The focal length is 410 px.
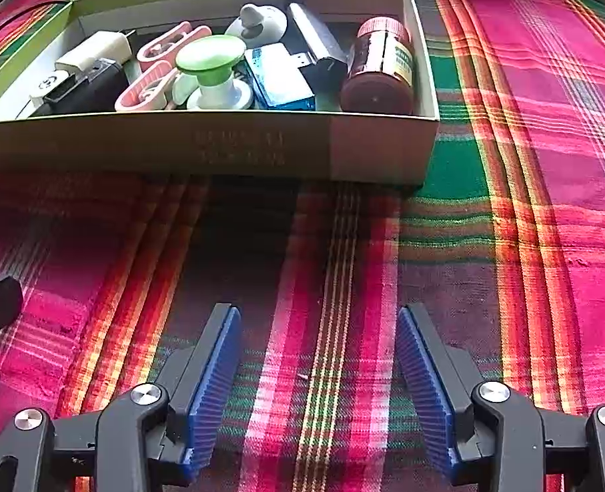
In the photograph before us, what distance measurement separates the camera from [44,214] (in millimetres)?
162

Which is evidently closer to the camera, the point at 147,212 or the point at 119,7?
the point at 147,212

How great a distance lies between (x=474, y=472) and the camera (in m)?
0.066

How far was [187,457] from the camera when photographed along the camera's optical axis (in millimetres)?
69

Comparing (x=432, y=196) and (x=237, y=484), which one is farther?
(x=432, y=196)

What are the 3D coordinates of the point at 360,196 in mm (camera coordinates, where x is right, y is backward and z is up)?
(22, -156, 19)

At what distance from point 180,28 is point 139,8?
0.206 ft

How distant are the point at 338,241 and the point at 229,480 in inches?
3.46

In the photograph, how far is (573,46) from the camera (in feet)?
0.736

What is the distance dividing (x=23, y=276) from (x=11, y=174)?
7.1 centimetres

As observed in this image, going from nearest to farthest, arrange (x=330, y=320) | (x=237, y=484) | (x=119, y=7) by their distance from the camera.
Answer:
(x=237, y=484) → (x=330, y=320) → (x=119, y=7)

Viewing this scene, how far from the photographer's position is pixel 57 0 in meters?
0.338

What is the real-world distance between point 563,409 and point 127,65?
0.914ft

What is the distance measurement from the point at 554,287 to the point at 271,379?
0.338 feet

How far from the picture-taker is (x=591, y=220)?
14.2 cm

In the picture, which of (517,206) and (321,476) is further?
(517,206)

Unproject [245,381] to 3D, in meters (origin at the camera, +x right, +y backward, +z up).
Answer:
(-0.017, -0.121, -0.042)

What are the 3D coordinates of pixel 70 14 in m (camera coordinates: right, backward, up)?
(-0.174, -0.232, 0.165)

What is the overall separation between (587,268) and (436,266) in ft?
0.208

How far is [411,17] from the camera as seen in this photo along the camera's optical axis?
0.591ft

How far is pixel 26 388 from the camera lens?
11.8cm

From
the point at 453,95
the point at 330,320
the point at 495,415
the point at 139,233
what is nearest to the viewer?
the point at 495,415

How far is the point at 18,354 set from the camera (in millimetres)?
125
